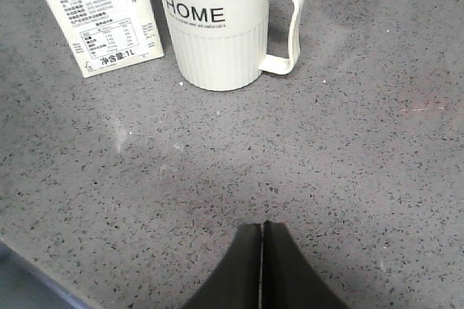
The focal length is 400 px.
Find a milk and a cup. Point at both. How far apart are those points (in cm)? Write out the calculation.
Milk: pixel (95, 17), depth ≈ 30.4 cm
Cup: pixel (220, 27), depth ≈ 28.3 cm
Offset across the image ≈ 9.6 cm
Depth offset = 30.4 − 28.3 = 2.1 cm
Straight-line distance = √(offset across the image² + depth offset²) = √(9.6² + 2.1²) = 9.8 cm
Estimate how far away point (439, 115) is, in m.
0.320
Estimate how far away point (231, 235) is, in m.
0.257
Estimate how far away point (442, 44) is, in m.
0.375
